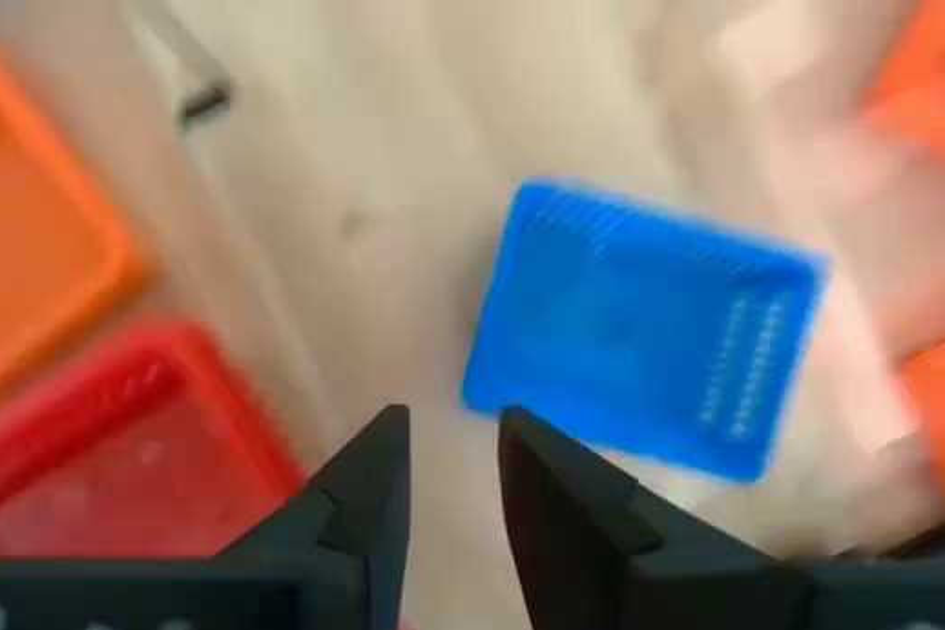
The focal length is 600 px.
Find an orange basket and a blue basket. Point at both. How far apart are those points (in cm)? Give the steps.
Orange basket: at (929, 94), depth ≈ 31.1 cm
Blue basket: at (650, 309), depth ≈ 33.2 cm
Gap in the image plane ≈ 18.0 cm
Depth gap = 33.2 − 31.1 = 2.1 cm
Total distance = √(gap in the image plane² + depth gap²) = √(18.0² + 2.1²) = 18.1 cm
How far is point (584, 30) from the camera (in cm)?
32.6
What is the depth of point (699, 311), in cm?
33.1
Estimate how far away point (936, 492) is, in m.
0.336
